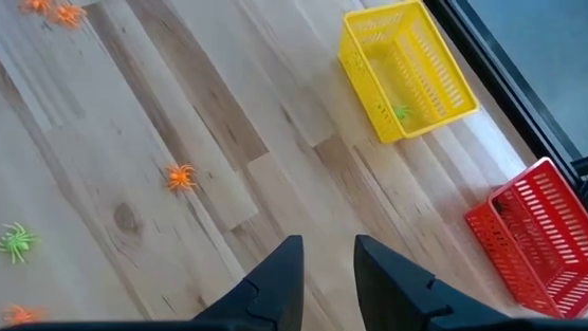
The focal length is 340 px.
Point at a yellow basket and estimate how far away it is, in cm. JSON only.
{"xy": [406, 78], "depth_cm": 43.9}
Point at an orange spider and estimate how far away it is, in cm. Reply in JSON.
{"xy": [181, 180], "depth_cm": 33.3}
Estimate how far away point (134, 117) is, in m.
0.338
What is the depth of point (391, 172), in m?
0.399
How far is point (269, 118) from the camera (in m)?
0.376
